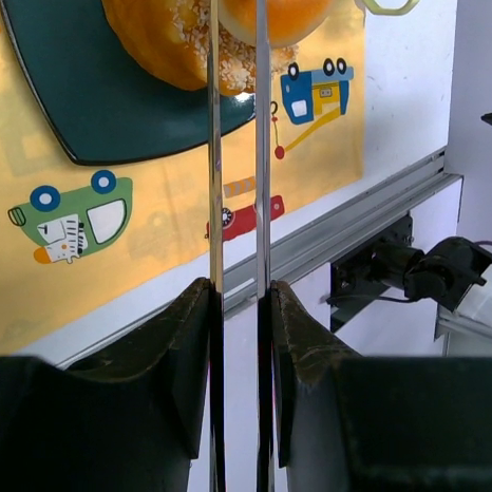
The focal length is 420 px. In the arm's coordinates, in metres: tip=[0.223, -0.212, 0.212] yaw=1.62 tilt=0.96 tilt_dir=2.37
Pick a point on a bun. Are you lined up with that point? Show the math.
Bun: at (299, 8)
Going straight down, the gripper lands at: (44, 209)
Offset right in the picture ≈ 0.095 m
Offset up in the picture ≈ 0.115 m
Picture right, in the arm's axes = (cos(yaw), sin(yaw)) = (cos(1.62), sin(1.62)) = (-0.049, 0.999)
Picture up, in the arm's axes = (-sin(yaw), cos(yaw)) = (-0.999, -0.049)
Move = offset right * picture right + offset up * picture up = 0.095 * (-0.049, 0.999) + 0.115 * (-0.999, -0.049) = (-0.120, 0.089) m
Target = tip + move = (0.223, -0.212) + (-0.120, 0.089) = (0.103, -0.123) m
Length of the move = sqrt((-0.120)^2 + 0.089^2) = 0.149 m
Lined up (within 0.02 m)? 0.149 >= 0.02, so no
